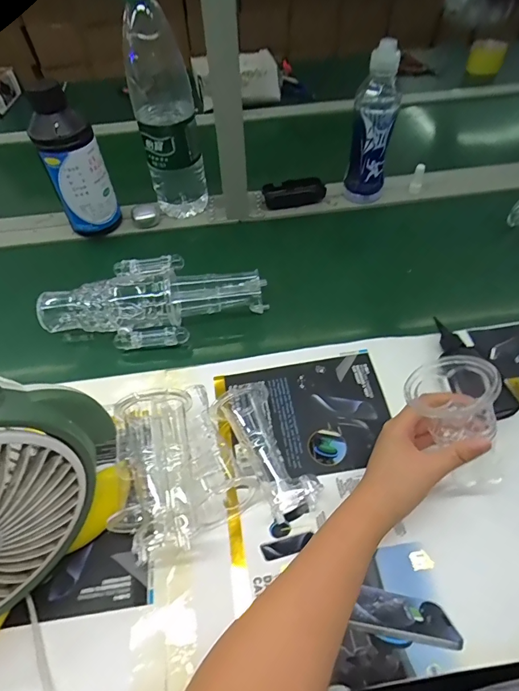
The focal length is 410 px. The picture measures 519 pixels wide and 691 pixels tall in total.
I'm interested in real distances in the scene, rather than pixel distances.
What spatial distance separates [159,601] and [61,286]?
55.5 cm

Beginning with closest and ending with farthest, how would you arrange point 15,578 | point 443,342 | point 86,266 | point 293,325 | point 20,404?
1. point 20,404
2. point 15,578
3. point 443,342
4. point 86,266
5. point 293,325

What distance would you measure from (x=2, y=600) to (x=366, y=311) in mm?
1269

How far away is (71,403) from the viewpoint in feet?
1.100

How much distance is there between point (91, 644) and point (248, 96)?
3.803 ft

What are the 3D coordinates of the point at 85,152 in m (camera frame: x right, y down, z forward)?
(-0.256, -0.286, 0.608)

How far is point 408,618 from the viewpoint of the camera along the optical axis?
0.355 metres

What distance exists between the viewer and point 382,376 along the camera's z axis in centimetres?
50.2

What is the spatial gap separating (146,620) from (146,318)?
0.347 metres

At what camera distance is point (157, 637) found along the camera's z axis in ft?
1.161

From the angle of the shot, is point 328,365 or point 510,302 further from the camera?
point 510,302

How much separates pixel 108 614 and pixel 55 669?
5.2cm

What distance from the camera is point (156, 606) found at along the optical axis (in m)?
0.369

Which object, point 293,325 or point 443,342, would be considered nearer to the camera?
point 443,342

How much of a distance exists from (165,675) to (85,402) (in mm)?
235

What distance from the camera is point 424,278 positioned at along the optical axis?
1172 mm

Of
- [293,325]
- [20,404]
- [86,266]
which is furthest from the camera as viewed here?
[293,325]

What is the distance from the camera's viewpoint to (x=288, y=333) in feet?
4.761

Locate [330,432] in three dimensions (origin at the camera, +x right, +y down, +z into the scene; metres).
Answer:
(0.080, 0.098, 0.465)

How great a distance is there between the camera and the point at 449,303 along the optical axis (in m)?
1.253

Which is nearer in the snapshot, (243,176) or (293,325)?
(243,176)

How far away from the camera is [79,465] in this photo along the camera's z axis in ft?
1.125

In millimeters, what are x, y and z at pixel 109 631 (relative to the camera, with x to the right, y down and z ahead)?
(-130, 248, 356)
